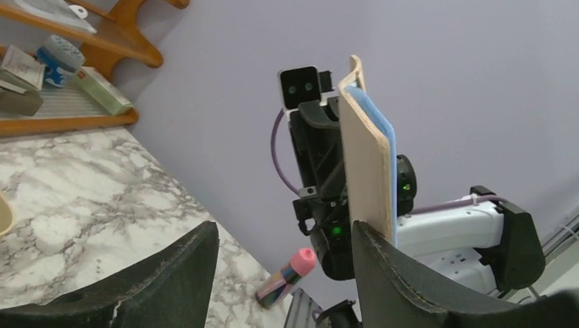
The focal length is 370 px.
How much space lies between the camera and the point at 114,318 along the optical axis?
0.06 metres

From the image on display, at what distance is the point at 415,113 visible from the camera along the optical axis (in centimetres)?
77.9

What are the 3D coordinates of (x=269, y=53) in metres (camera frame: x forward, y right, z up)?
(0.815, -0.043, 0.240)

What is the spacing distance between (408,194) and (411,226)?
0.04 metres

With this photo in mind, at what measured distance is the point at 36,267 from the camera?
1.231 feet

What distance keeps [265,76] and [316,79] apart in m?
0.45

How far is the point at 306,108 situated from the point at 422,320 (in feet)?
1.00

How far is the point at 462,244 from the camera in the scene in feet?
1.46

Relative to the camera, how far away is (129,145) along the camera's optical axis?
778 millimetres

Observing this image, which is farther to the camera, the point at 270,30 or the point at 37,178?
the point at 270,30

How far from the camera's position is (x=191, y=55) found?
837 millimetres

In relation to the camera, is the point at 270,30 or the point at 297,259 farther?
the point at 270,30

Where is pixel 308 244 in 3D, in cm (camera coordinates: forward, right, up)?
(83.5, 4.6, -18.5)

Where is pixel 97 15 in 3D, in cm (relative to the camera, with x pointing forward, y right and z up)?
(75.1, -38.0, 29.4)

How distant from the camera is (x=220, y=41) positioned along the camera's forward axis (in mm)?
826

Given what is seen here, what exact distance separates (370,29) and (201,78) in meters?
0.39

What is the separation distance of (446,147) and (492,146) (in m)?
0.10

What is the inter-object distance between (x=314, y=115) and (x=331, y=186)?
7.0 centimetres

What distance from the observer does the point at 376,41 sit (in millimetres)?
781

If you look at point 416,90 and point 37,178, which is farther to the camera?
point 416,90

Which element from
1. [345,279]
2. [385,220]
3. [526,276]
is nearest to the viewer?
[385,220]

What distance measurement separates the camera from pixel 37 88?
0.56 meters

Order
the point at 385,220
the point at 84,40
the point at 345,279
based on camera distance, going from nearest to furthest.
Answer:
the point at 385,220
the point at 345,279
the point at 84,40
